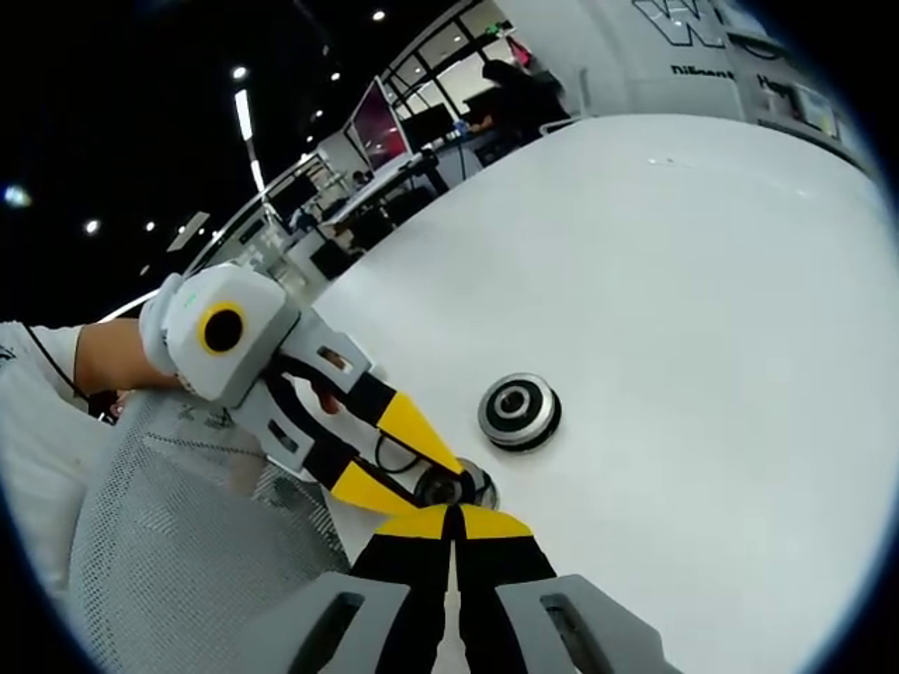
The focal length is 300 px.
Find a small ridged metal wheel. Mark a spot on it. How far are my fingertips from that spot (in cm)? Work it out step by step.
Where the fingertips would meet: at (462, 494), depth: about 12.5 cm
Small ridged metal wheel: at (520, 410), depth: about 14.6 cm
Forward = object depth - fingertip depth = 14.6 - 12.5 = 2.1 cm
Right of the fingertips: about 3.0 cm
Down from the fingertips: about -3.5 cm
Total distance = sqrt(forward^2 + right^2 + down^2) = sqrt(2.1^2 + 3.0^2 + (-3.5)^2) = 5.1 cm
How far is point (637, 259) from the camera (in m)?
0.199
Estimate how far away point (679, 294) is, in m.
0.158
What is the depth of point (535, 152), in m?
0.595
